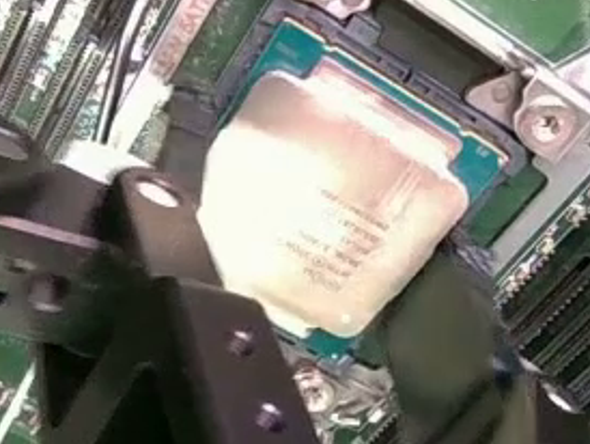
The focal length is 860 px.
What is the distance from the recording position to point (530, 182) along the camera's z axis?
0.505 ft

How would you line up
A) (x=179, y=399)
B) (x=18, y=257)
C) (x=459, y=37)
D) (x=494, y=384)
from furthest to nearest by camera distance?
1. (x=459, y=37)
2. (x=494, y=384)
3. (x=18, y=257)
4. (x=179, y=399)

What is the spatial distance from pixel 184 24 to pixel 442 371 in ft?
0.229

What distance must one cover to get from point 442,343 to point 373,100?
0.041m

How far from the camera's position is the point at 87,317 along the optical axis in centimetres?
10.5

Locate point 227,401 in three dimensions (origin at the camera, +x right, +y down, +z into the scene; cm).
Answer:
(-0.6, 1.6, 7.5)

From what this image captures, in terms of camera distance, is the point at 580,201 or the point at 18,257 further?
the point at 580,201

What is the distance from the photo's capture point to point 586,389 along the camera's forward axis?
17.4 centimetres

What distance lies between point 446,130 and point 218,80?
3.9 cm

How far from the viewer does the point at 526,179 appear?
15.4 centimetres

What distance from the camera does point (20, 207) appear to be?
0.102 meters

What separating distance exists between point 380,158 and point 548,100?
0.093 feet

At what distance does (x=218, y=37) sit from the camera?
14.2 cm

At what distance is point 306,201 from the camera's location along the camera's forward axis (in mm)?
148

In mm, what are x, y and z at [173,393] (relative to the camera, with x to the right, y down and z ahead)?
(-11, 16, 78)

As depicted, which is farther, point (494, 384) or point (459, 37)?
point (459, 37)

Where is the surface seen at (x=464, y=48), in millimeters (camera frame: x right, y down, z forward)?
(27, -28, 142)

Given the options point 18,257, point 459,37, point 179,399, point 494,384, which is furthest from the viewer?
point 459,37

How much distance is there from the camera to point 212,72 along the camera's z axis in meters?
0.145

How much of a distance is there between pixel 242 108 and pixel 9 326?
2.23 inches

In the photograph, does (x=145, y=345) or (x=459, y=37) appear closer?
(x=145, y=345)

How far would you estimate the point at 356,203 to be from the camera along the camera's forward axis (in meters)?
0.149

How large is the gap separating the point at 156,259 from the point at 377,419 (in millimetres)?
98
